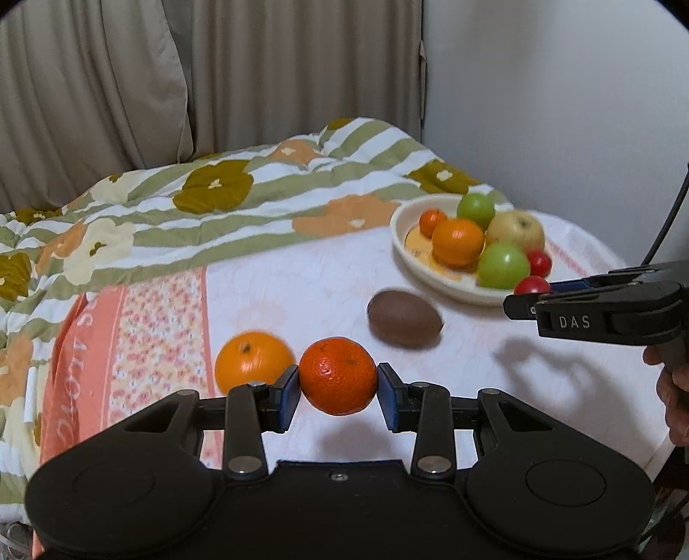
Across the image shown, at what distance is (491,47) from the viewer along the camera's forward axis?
0.763 m

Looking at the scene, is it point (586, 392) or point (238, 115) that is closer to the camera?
point (586, 392)

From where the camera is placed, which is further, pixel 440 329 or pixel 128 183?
pixel 128 183

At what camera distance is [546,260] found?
0.928ft

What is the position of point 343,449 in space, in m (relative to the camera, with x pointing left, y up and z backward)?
(-0.002, -0.104, -0.209)

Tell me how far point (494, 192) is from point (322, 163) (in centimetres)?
55.4

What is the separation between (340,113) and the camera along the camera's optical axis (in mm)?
1243

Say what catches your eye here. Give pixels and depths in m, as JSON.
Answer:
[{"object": "dark orange mandarin", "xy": [337, 376], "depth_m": 0.132}, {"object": "brown kiwi", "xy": [405, 318], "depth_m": 0.256}, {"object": "lighter orange", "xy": [252, 359], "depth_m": 0.210}]

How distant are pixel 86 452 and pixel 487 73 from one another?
130.5 centimetres

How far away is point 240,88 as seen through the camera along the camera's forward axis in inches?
40.13

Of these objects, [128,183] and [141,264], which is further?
[128,183]

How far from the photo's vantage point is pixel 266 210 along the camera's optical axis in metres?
0.786

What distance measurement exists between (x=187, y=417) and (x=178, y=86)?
1159 millimetres

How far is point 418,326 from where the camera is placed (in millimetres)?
256

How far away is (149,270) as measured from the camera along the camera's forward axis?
65.2 cm

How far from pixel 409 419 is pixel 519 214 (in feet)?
0.999

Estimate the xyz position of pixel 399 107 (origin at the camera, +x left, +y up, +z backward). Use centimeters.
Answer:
(-27.6, 89.7, -128.5)

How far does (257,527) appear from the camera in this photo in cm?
4.4
